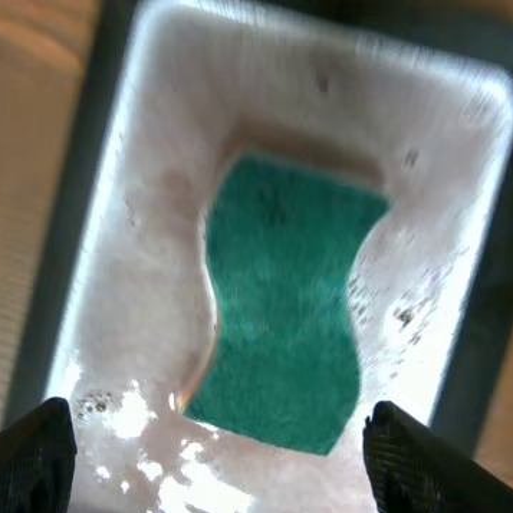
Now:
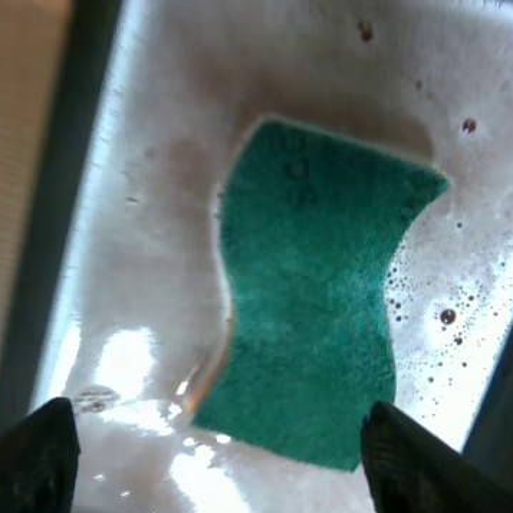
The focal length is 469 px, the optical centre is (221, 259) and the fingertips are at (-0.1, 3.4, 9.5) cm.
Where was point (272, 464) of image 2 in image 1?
[255, 458]
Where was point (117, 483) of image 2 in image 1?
[118, 477]
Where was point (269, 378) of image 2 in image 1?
[250, 373]
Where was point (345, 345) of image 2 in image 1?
[315, 342]
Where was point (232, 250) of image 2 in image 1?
[216, 264]
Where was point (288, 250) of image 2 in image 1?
[263, 262]
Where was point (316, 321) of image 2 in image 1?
[289, 321]
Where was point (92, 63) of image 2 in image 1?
[98, 112]
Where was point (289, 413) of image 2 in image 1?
[268, 402]
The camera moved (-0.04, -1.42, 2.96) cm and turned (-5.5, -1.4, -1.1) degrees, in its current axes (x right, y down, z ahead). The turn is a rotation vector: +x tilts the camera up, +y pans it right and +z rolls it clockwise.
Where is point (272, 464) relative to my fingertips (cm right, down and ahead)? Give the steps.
In image 1: (255, 458)
Lens distortion: small
With the camera's turn undone = (255, 458) rotated by (5.5, 1.4, 1.1) degrees = (262, 408)
Shift in y = 408 - 464 = -56 px
Pixels from centre = 408 - 259 = 149 px
Depth = (focal length * move down - pixels from centre * move ahead) / shift = (469 * (-1.42) - 149 * 2.96) / (-56) = (-665.98 - 441.04) / (-56) = -1107.02 / (-56) = 19.8 cm
Right of the camera = (x - centre x) * depth / focal length = (272 - 221) * 19.8 / 469 = 2.2 cm
Down from the camera = (y - centre y) * depth / focal length = (464 - 259) * 19.8 / 469 = 8.7 cm
Offset = (right, down, depth) - fingertips = (2.2, 8.7, 19.8) - (-0.1, 3.4, 9.5) = (2.3, 5.3, 10.3) cm
Between the fingers? no
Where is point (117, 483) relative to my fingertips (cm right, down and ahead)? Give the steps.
In image 1: (118, 477)
Lens distortion: small
With the camera's turn undone = (118, 477) rotated by (5.5, 1.4, 1.1) degrees = (130, 422)
Shift in y = 422 - 483 = -61 px
Pixels from centre = 422 - 259 = 163 px
Depth = (focal length * move down - pixels from centre * move ahead) / shift = (469 * (-1.42) - 163 * 2.96) / (-61) = (-665.98 - 482.48) / (-61) = -1148.46 / (-61) = 18.8 cm
Right of the camera = (x - centre x) * depth / focal length = (117 - 221) * 18.8 / 469 = -4.2 cm
Down from the camera = (y - centre y) * depth / focal length = (483 - 259) * 18.8 / 469 = 9.0 cm
Offset = (right, down, depth) - fingertips = (-4.2, 9.0, 18.8) - (-0.1, 3.4, 9.5) = (-4.1, 5.6, 9.3) cm
Between the fingers? no
